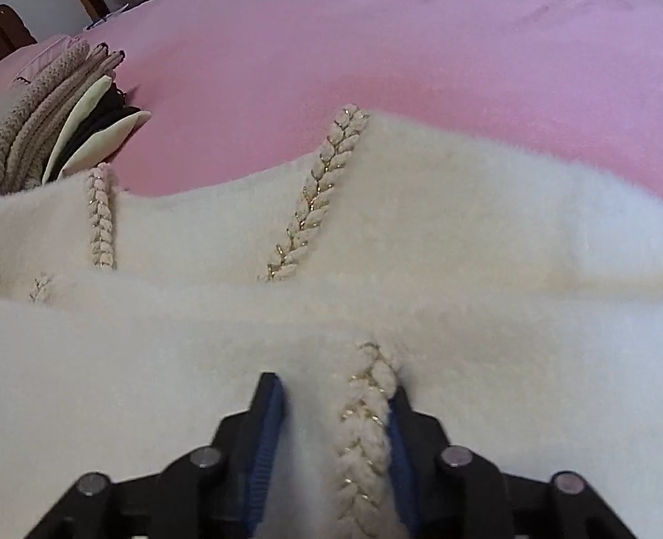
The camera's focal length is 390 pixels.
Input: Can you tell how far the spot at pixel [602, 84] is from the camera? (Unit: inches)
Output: approximately 7.2 inches
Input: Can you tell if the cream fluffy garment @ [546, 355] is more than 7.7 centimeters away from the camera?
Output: yes
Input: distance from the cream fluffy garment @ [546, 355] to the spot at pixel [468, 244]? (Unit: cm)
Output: approximately 5.1 centimeters
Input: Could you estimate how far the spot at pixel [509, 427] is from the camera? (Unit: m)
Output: approximately 0.093 meters
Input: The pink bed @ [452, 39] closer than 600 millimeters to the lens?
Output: yes
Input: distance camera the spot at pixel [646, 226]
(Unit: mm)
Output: approximately 116 millimeters
